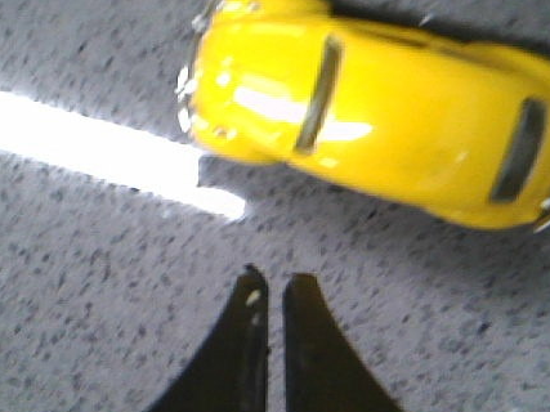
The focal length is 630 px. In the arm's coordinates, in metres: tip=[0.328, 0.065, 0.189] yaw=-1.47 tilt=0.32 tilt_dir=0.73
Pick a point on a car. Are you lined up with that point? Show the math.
Car: at (473, 131)
Going straight down, the gripper lands at: (321, 225)
Offset right in the picture ≈ 0.040 m
Offset up in the picture ≈ 0.031 m
Picture right, in the arm's axes = (cos(yaw), sin(yaw)) = (cos(-1.47), sin(-1.47)) = (0.101, -0.995)
Picture up, in the arm's axes = (-sin(yaw), cos(yaw)) = (0.995, 0.101)
Move = offset right · picture right + offset up · picture up = 0.040 · (0.101, -0.995) + 0.031 · (0.995, 0.101) = (0.035, -0.037) m
Goal = tip + move = (0.328, 0.065) + (0.035, -0.037) = (0.363, 0.028) m
Length of the move = √(0.035² + (-0.037)²) = 0.051 m
Lined up (within 0.02 m)? 0.051 ≥ 0.02, so no
